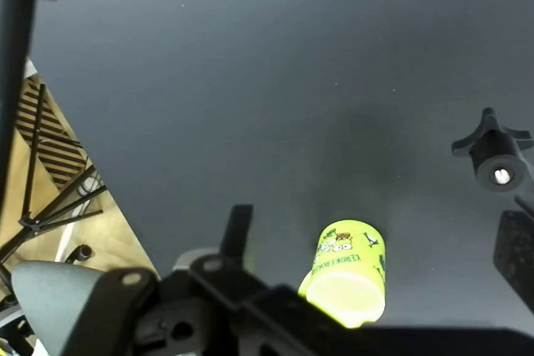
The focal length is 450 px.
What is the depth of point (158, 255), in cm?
68.2
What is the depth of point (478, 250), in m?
0.563
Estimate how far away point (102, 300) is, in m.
0.099
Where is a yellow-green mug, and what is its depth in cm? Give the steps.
Location: (343, 282)
Endpoints: (315, 258), (384, 286)
Apparent size = sqrt((384 - 315)^2 + (286 - 258)^2) = 74 px
Actual size: about 8.6 cm
Depth = focal length * actual size / apparent size = 450 * 8.6 / 74 = 52.3 cm
